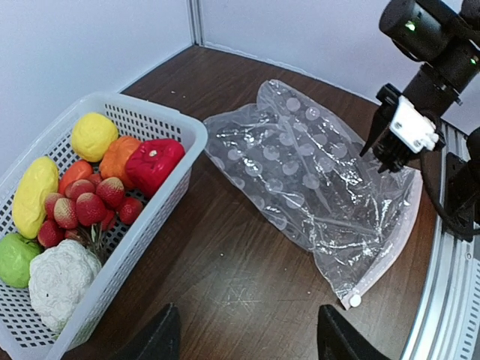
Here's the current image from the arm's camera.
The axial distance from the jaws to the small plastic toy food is 206 millimetres.
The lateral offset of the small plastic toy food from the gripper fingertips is 112 millimetres left.
